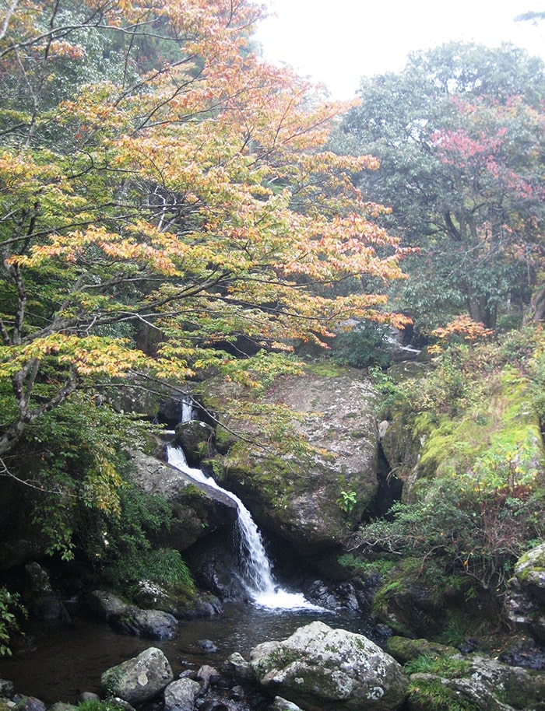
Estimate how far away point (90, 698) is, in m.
6.625
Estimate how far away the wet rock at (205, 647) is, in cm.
867.2
